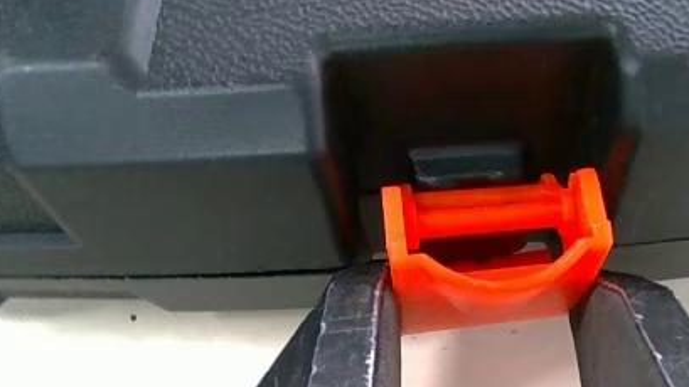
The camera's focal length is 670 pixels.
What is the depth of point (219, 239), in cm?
8.9
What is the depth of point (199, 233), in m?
0.087
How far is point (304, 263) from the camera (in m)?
0.095
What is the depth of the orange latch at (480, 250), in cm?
8.4
